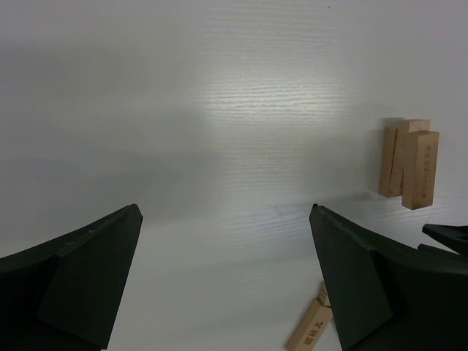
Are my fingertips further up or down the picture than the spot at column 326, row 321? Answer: Up
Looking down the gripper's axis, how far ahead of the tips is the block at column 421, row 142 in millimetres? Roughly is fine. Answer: Approximately 108 mm
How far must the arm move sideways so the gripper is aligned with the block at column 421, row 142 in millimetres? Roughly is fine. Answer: Right 177 mm
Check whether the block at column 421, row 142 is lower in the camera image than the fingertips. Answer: No
